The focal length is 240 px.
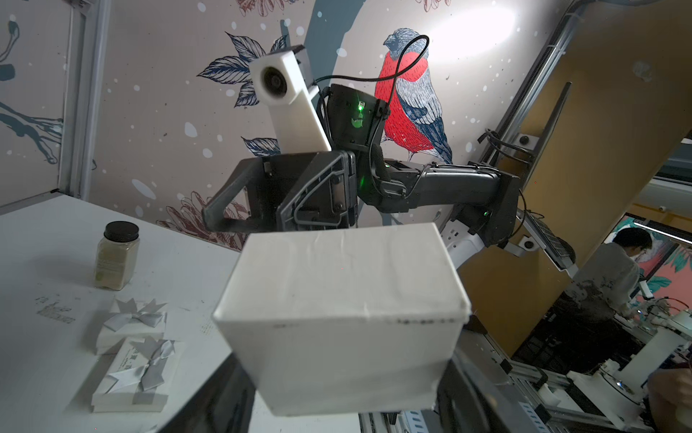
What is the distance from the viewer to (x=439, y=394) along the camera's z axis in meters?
0.091

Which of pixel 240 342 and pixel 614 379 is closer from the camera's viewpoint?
pixel 240 342

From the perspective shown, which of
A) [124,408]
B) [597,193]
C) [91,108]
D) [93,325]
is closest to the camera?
[124,408]

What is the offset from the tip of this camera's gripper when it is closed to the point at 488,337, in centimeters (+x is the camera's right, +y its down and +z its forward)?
(49.7, 35.7, 74.2)

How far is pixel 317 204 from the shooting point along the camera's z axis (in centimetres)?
18.4

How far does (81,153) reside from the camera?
590 mm

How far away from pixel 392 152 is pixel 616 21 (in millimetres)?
690

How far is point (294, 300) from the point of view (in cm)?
7.1

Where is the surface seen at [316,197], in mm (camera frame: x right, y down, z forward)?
(-20, -10, 181)

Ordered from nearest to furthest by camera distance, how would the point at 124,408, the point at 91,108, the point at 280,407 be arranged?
the point at 280,407
the point at 124,408
the point at 91,108

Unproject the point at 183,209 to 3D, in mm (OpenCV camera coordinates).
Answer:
(-447, -7, 678)

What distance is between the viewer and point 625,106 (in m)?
0.764

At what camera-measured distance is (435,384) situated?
0.281 ft

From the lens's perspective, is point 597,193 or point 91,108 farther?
point 597,193

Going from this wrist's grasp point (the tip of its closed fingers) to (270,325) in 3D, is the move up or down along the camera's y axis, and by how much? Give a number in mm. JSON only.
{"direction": "up", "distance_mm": 21}

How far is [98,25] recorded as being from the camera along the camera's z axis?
0.512m

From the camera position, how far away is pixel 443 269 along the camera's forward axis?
0.075 metres

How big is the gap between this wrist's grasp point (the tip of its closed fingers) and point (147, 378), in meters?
0.345

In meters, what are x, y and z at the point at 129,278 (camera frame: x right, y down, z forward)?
(-0.390, 0.114, 0.441)

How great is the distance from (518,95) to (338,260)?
848mm

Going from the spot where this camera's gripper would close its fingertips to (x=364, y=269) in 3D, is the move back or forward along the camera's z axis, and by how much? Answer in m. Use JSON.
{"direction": "back", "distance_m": 0.018}

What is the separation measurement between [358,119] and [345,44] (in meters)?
0.422

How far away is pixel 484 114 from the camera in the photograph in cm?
69.5

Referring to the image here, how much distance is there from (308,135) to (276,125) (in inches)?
1.15

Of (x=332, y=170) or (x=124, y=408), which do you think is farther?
(x=124, y=408)

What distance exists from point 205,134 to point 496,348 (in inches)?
41.89

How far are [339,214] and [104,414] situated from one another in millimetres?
367
